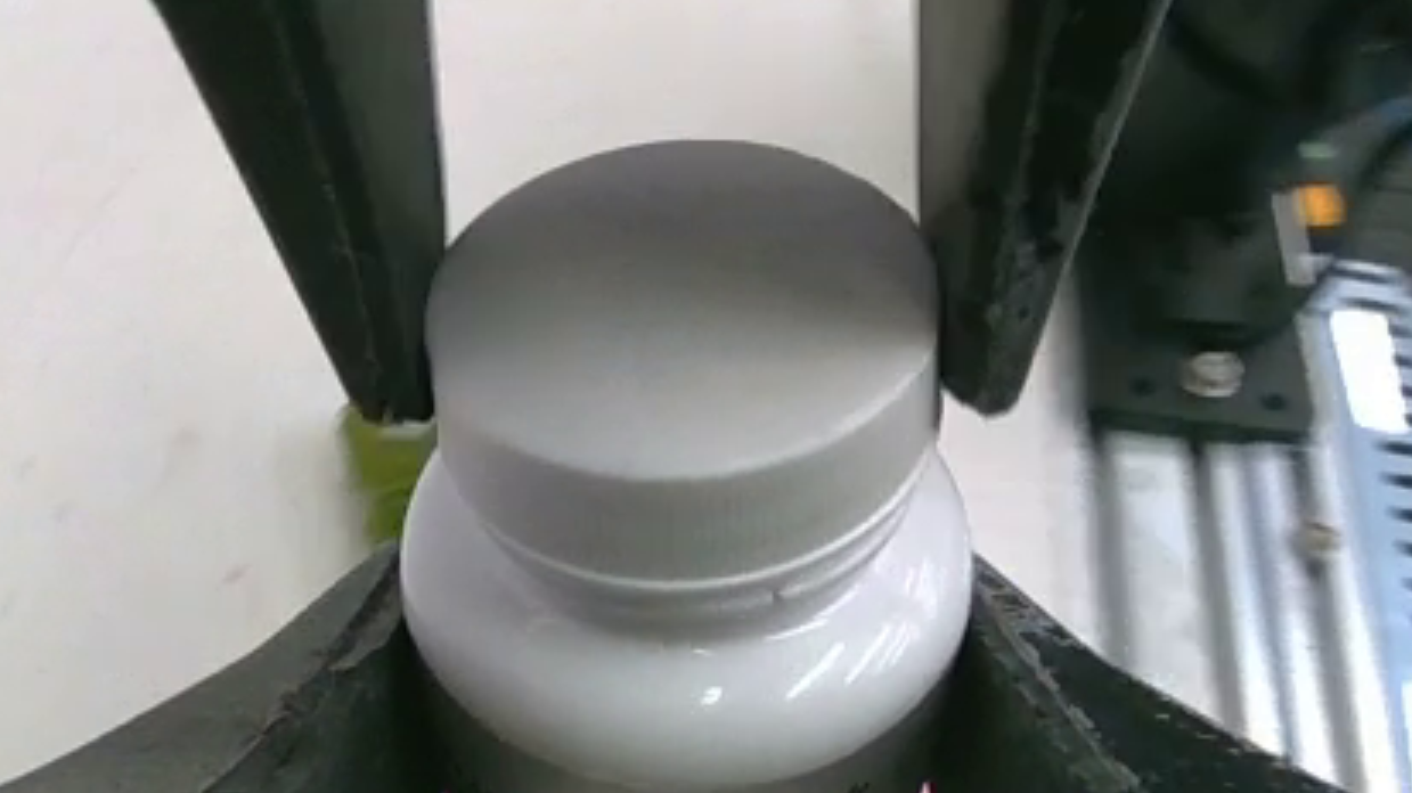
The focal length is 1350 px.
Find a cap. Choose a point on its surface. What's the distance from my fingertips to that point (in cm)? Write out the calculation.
Where the fingertips would meet: pixel (693, 576), depth ≈ 14.9 cm
Cap: pixel (678, 333), depth ≈ 9.9 cm
Ahead = object depth - fingertip depth = 9.9 - 14.9 = -5.0 cm
Right of the fingertips ≈ -0.1 cm
Down from the fingertips ≈ -2.4 cm
Total distance = sqrt(ahead^2 + right^2 + down^2) = sqrt((-5.0)^2 + (-0.1)^2 + (-2.4)^2) = 5.5 cm
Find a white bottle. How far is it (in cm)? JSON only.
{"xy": [685, 545], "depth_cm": 9.4}
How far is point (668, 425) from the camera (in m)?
0.092
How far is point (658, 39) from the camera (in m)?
0.438
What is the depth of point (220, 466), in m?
0.348
